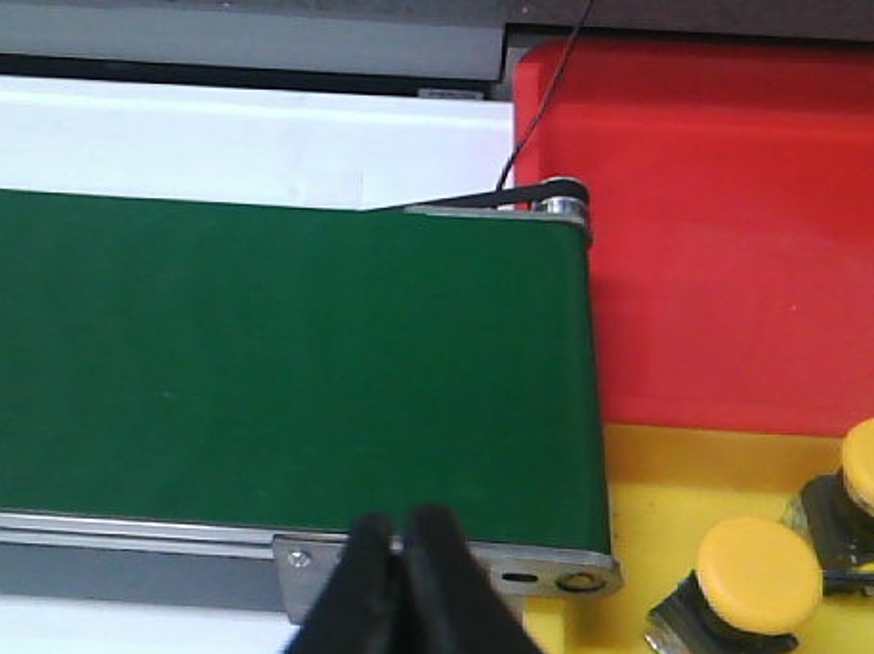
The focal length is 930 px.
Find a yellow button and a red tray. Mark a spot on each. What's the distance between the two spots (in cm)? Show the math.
Yellow button: pixel (756, 571), depth ≈ 29.2 cm
Red tray: pixel (800, 260), depth ≈ 47.7 cm
Gap across the image ≈ 14.3 cm
Depth gap = 47.7 - 29.2 = 18.5 cm
Straight-line distance = sqrt(gap across the image^2 + depth gap^2) = sqrt(14.3^2 + 18.5^2) = 23.4 cm
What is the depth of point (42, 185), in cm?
50.9
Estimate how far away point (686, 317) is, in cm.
45.2
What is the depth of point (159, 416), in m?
0.337
